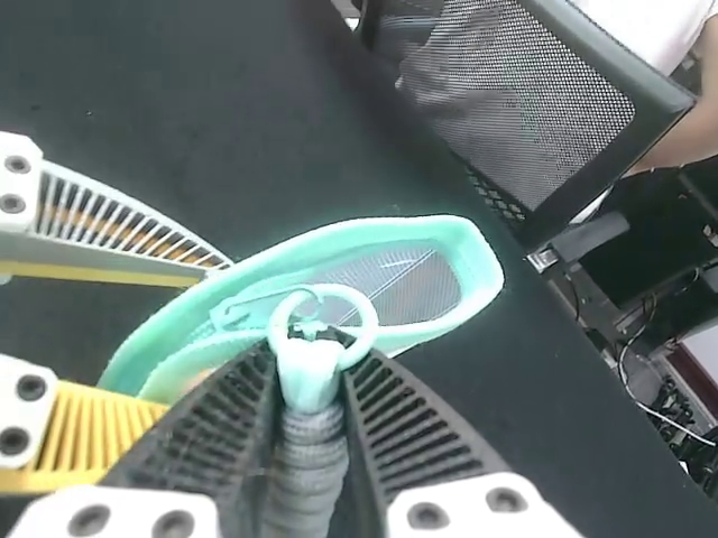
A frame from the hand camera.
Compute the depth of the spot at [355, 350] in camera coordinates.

Looks like 0.116 m.

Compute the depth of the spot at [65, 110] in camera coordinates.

Looks like 0.399 m.

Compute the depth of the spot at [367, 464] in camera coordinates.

Looks like 0.088 m.

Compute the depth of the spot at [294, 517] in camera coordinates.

Looks like 0.113 m.

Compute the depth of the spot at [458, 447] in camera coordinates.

Looks like 0.089 m.

